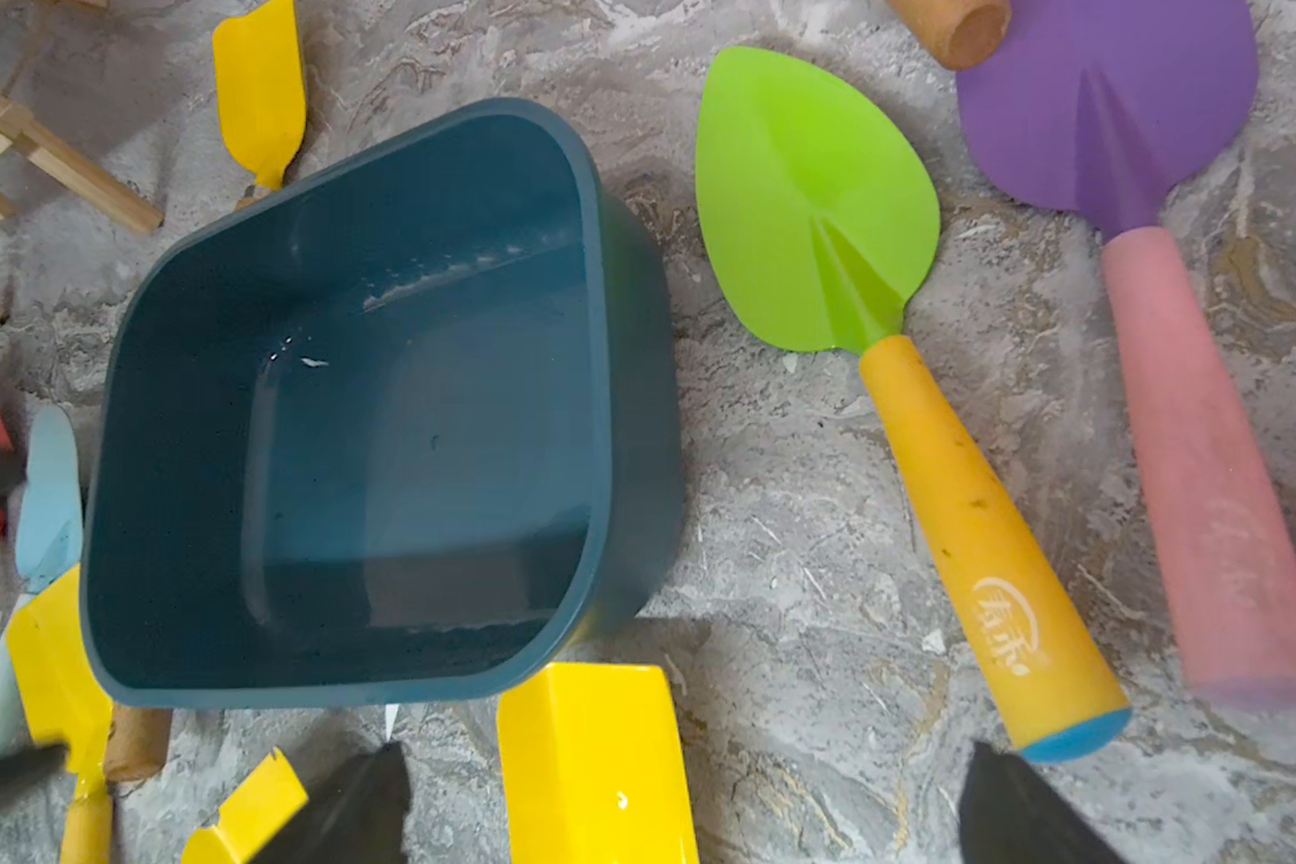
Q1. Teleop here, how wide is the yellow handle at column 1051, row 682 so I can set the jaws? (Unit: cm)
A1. 2.3

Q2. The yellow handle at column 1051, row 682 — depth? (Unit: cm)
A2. 16.6

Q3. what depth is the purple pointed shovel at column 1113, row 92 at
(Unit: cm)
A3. 21.4

